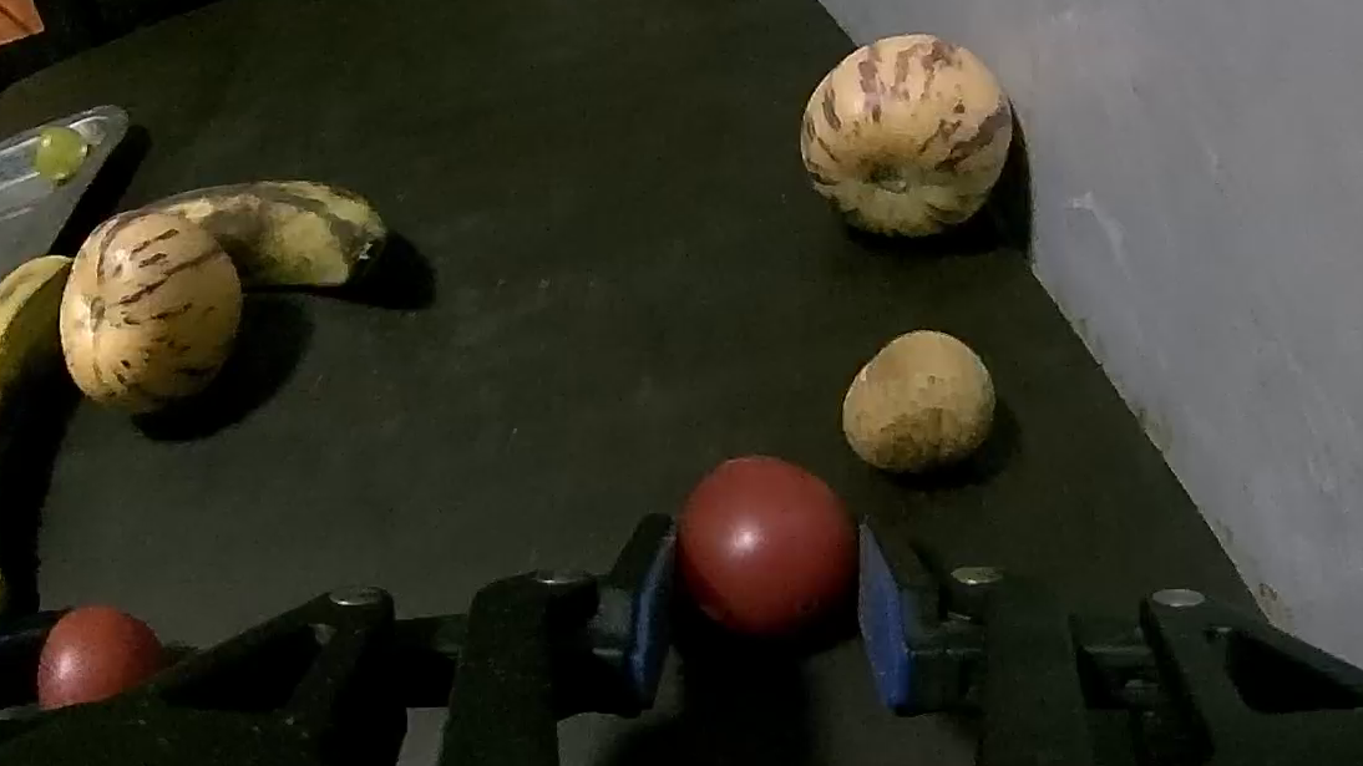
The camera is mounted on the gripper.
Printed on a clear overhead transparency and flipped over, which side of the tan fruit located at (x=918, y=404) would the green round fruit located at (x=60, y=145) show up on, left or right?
right

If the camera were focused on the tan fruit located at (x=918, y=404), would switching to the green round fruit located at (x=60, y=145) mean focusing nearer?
no

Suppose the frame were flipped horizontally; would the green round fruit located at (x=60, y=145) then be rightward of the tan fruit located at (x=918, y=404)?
yes

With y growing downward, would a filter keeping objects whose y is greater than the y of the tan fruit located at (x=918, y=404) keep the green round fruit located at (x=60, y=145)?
no

